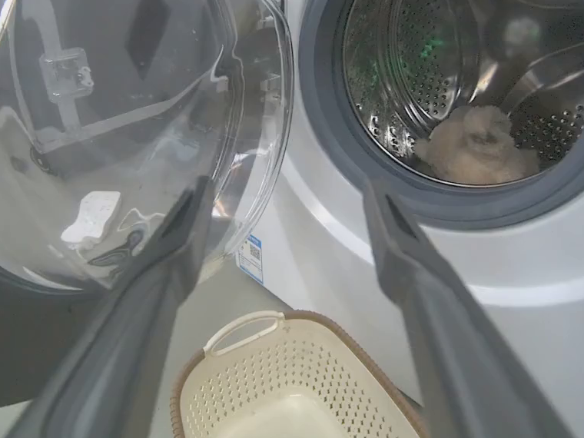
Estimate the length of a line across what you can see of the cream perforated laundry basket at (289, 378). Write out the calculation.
Real size ≈ 24.9 cm
Opposite edges: (179, 378), (387, 378)
Size in pixels = 387 - 179 = 208 px
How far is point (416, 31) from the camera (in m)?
0.74
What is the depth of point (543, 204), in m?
0.34
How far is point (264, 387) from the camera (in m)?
0.56
